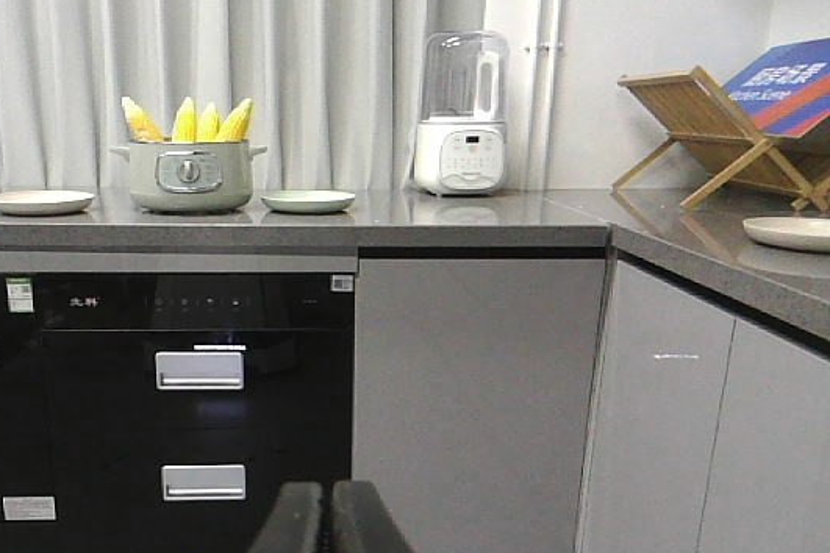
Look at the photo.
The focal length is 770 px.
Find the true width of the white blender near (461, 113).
Approximately 0.21m.
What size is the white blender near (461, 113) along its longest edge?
Approximately 0.36m.
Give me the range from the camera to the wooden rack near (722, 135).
Approximately 1.59m.
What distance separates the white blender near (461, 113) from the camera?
Approximately 1.81m.
